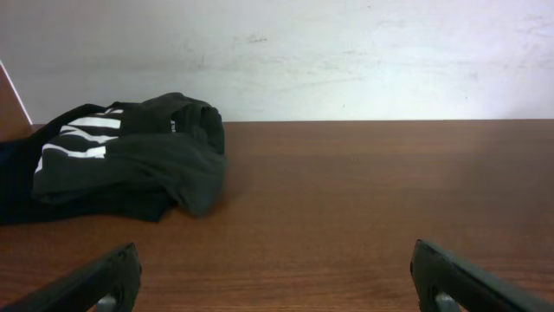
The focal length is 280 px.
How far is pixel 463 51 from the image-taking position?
1.875ft

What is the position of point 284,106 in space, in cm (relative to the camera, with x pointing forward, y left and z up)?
(63.1, -1.2, 11.3)

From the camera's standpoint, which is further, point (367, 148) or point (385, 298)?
point (367, 148)

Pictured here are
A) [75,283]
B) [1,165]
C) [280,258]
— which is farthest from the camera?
[1,165]

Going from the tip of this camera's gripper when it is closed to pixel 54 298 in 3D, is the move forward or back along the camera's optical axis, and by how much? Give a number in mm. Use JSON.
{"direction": "back", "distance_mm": 35}

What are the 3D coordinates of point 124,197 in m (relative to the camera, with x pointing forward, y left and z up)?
(0.360, 0.199, -0.052)

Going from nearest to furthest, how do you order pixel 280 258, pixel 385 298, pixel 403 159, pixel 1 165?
pixel 385 298
pixel 280 258
pixel 1 165
pixel 403 159

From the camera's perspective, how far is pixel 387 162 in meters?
0.480

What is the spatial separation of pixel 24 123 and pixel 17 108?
0.116 ft

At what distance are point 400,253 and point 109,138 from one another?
43.5 centimetres

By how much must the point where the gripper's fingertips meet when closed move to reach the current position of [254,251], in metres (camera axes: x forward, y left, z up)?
(0.220, 0.027, -0.073)

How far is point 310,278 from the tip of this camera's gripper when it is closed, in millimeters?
212

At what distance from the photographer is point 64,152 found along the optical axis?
35.6cm

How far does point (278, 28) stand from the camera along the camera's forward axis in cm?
55.3

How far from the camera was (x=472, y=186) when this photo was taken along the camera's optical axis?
0.415m

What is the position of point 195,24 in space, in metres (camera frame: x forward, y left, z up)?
(0.550, 0.165, 0.260)

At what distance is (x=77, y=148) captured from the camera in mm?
375

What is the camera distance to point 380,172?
450 millimetres

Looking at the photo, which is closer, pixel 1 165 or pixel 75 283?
pixel 75 283

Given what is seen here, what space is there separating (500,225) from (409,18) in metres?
0.406

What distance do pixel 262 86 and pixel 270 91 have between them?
0.020m

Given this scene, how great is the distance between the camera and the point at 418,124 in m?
0.617

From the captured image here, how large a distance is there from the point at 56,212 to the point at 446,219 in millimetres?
502

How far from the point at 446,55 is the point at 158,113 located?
0.573 m

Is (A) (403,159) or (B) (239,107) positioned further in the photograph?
(B) (239,107)

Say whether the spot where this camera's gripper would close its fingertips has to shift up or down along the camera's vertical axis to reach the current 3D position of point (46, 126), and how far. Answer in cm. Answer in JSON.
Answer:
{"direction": "up", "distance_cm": 8.3}

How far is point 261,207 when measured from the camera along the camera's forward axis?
38.1 cm
